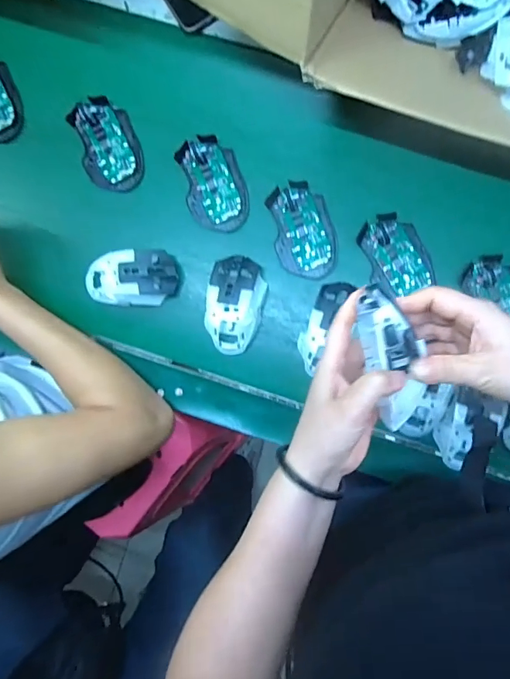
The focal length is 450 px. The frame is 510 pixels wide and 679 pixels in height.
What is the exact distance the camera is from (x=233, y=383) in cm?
57.0

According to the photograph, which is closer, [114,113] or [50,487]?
[50,487]

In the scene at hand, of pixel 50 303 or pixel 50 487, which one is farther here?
pixel 50 303

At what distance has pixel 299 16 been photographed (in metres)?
0.41

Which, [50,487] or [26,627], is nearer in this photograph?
[50,487]

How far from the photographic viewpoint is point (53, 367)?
52.1cm

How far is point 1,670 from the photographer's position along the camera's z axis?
2.810ft

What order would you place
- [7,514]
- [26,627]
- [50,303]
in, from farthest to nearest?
[26,627] → [50,303] → [7,514]

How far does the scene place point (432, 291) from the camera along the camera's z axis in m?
0.32

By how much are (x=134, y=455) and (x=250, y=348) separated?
0.18 m

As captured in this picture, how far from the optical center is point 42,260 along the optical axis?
60.3cm

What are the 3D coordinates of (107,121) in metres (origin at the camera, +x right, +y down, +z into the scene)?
(-0.176, -0.267, 0.593)

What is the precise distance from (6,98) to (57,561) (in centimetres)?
85.0

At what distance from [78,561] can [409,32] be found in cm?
114.5

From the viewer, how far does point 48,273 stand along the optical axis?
1.958ft

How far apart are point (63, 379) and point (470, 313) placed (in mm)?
423

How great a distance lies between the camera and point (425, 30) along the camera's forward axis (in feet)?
1.54

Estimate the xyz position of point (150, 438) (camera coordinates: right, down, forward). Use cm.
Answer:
(-11.4, 11.5, 52.0)

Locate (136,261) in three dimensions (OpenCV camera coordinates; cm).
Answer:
(-13.5, -8.9, 55.8)

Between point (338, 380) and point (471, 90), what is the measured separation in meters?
0.35

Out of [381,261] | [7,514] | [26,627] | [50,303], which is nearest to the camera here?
[7,514]

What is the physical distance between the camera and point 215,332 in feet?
1.80

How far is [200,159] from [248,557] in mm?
449
